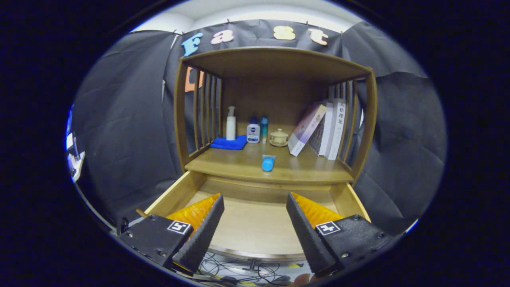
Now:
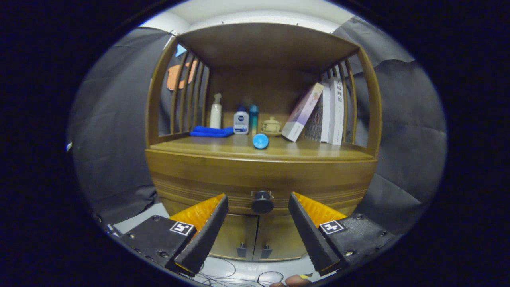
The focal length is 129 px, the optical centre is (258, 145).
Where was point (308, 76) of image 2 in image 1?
[316, 88]
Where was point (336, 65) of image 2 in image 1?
[344, 82]
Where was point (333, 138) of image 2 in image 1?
[329, 155]
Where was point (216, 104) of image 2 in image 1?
[230, 116]
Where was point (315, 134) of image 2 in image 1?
[316, 147]
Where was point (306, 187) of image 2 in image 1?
hidden
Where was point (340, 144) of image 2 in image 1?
[335, 159]
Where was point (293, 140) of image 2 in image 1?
[295, 155]
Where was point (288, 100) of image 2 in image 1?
[295, 111]
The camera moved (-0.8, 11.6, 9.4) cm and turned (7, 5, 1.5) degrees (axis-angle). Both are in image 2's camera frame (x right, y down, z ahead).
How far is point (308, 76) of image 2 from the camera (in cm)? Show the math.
In image 1: (316, 88)
Lens distortion: too large to triangulate
Depth ≈ 49.9 cm
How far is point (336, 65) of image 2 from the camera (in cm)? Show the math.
In image 1: (344, 82)
Lens distortion: too large to triangulate
Depth ≈ 33.7 cm
